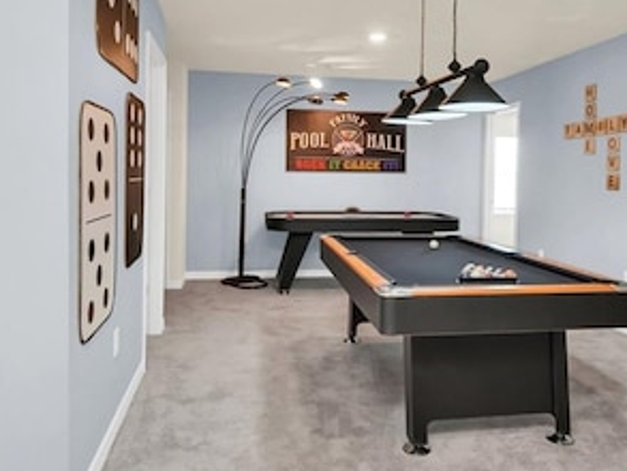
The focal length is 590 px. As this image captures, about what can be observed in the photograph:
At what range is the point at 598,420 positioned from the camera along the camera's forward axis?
118 inches

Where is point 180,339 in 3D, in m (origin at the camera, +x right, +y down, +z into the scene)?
(-0.95, 0.72, 4.49)

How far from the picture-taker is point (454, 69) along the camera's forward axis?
10.7 ft

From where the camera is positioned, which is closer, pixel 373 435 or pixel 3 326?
pixel 3 326

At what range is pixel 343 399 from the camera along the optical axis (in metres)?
3.34

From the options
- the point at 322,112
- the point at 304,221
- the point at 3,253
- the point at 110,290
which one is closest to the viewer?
the point at 3,253

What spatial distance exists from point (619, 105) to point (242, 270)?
4.16 meters

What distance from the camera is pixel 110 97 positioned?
2.55 meters

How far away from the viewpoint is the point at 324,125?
271 inches

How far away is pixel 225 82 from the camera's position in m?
6.67

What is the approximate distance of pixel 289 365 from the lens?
12.8 feet

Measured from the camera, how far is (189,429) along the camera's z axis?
9.81 ft

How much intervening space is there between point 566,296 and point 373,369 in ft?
5.27

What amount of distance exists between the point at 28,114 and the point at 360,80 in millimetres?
5578

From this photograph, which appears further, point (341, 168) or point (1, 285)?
point (341, 168)

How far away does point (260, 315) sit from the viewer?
5.20 meters

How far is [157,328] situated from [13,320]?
2.84m

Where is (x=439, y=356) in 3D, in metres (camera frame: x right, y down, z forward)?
(0.60, 0.55, 2.82)

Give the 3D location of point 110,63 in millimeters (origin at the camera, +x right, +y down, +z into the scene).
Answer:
(-846, -733, 2464)

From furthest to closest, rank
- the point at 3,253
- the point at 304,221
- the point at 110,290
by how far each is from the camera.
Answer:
the point at 304,221
the point at 110,290
the point at 3,253

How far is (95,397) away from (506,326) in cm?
168

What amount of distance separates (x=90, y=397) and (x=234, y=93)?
4.84 m
